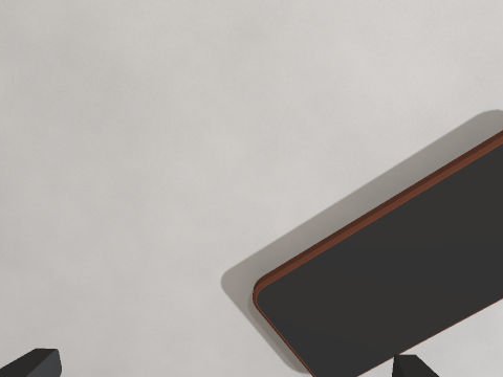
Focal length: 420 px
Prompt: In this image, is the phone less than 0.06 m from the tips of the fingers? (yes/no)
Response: no

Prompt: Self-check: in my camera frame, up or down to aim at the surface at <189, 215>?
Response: up

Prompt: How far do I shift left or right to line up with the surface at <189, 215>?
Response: left 0.027 m

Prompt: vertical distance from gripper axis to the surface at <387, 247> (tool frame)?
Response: up 0.003 m

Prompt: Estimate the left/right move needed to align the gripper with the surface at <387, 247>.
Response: right 0.059 m

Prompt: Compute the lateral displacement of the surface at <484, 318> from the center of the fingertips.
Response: right 0.112 m

